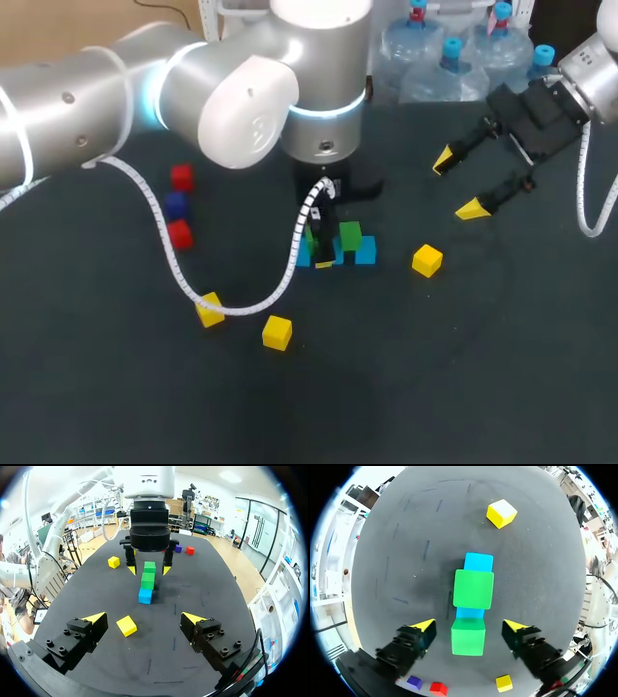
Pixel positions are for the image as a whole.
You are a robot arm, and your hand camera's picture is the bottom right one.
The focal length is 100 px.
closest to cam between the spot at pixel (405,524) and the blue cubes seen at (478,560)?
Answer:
Comparing how far the spot at pixel (405,524) and the blue cubes seen at (478,560) are from the camera, the nearer is the blue cubes seen at (478,560).
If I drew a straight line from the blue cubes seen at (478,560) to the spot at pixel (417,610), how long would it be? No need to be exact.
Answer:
Measured point to point, the blue cubes seen at (478,560) and the spot at pixel (417,610) are 12 cm apart.
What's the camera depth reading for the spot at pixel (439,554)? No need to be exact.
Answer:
Seen from the camera, the spot at pixel (439,554) lies at a depth of 14 cm.
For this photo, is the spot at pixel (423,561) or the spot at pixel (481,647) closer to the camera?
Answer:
Between the spot at pixel (423,561) and the spot at pixel (481,647), the one closer to the camera is the spot at pixel (481,647).
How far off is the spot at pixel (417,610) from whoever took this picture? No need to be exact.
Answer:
In this image, the depth of the spot at pixel (417,610) is roughly 14 cm.
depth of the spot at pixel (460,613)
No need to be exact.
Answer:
The distance between the lens and the spot at pixel (460,613) is 11 cm.
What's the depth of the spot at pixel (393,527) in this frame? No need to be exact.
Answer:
Along the camera's viewing axis, the spot at pixel (393,527) is 14 cm out.
